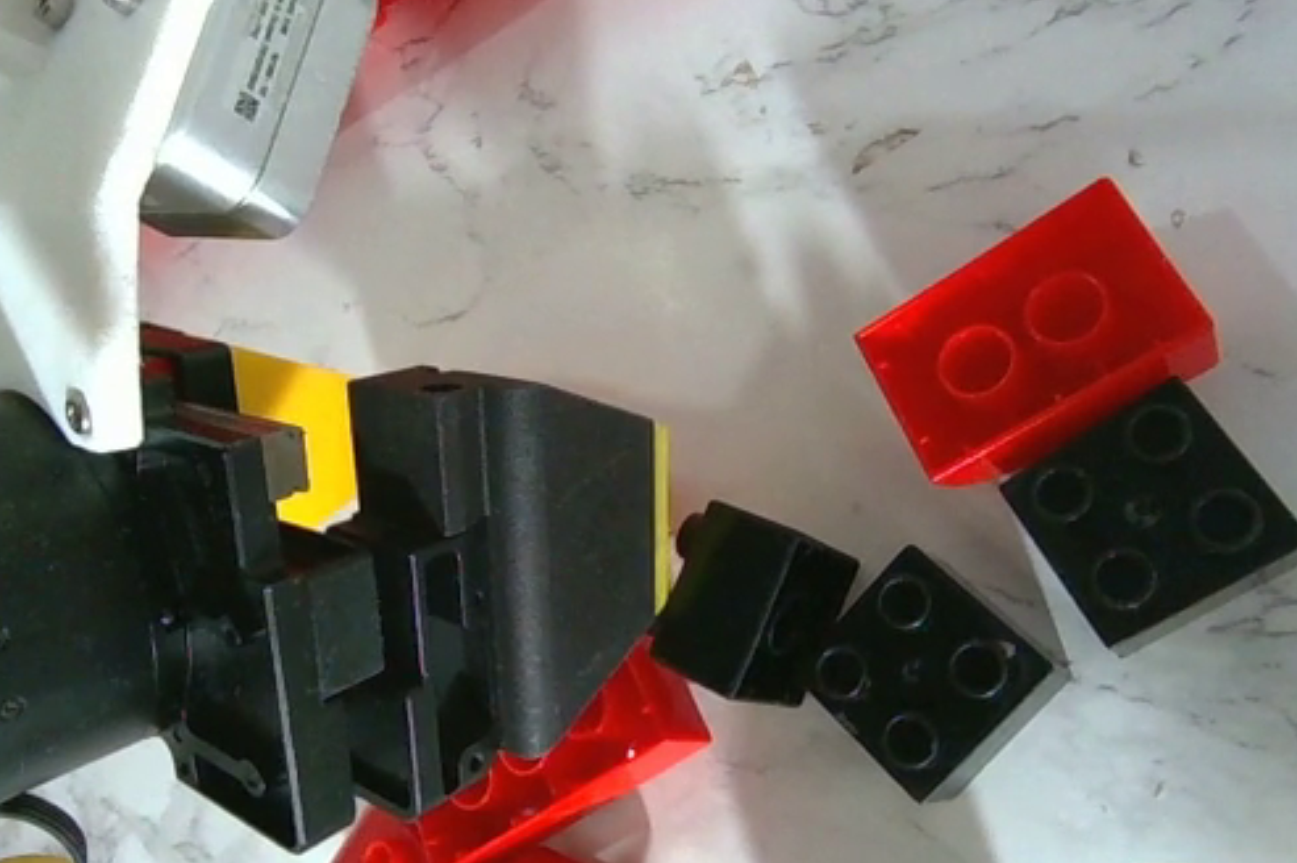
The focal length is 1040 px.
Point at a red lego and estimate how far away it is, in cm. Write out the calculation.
Position in the image: (1032, 335)
Edges: (989, 251), (1085, 426)
Apparent size = √((1085 - 989)² + (426 - 251)²) = 200 px
Real size ≈ 3.4 cm
Distance from the camera = focal length × real size / apparent size = 1040 × 3.4 / 200 = 17.7 cm
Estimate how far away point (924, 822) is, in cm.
18.7
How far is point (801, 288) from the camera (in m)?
0.220
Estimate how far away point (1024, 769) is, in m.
0.179
